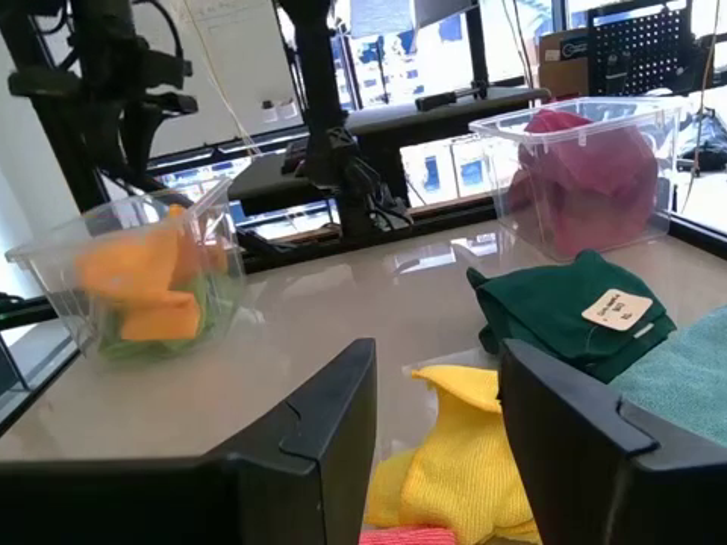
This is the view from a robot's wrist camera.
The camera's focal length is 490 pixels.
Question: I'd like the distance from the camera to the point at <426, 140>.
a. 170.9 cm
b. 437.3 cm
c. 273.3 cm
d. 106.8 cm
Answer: d

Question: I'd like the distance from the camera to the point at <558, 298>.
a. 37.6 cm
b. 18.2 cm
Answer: a

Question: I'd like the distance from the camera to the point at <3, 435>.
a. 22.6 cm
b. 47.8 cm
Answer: b

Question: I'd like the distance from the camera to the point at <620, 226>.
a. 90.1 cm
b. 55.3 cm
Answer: b

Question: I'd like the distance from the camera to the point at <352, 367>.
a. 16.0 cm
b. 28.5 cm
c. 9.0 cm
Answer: c

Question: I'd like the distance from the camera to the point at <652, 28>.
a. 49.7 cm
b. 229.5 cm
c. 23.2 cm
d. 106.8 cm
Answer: b

